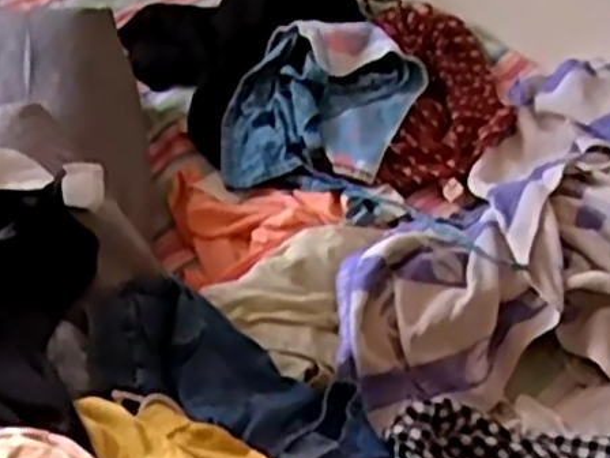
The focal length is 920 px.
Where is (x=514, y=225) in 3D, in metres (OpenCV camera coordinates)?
(0.245, -0.004, 1.080)

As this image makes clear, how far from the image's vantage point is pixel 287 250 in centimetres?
105.5

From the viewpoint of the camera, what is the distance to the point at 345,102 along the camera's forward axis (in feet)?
4.351

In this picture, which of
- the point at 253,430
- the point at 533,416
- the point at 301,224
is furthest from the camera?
the point at 301,224

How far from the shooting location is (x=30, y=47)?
1.230 meters

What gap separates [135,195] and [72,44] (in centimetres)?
21.7

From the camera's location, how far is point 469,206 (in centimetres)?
124.2

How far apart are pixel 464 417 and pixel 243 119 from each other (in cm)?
60.3

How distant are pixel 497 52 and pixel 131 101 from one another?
60.0 cm

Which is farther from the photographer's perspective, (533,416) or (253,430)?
(533,416)

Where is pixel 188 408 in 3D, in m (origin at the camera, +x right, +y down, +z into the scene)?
(-0.104, 0.160, 0.825)

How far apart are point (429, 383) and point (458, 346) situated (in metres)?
0.052

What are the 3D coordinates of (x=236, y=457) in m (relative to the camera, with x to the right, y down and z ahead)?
(-0.058, 0.191, 0.771)

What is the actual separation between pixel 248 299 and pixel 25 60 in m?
0.460

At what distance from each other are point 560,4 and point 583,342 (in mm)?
579

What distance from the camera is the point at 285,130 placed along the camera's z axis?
129.0cm

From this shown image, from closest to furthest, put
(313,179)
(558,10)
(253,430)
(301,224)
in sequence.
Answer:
(253,430) < (301,224) < (313,179) < (558,10)

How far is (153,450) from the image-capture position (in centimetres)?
72.9

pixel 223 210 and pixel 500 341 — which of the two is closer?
pixel 500 341

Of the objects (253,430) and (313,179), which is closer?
(253,430)

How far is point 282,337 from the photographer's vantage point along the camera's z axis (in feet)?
3.239

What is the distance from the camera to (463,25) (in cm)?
147.9

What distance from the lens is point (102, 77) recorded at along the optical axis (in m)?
1.255
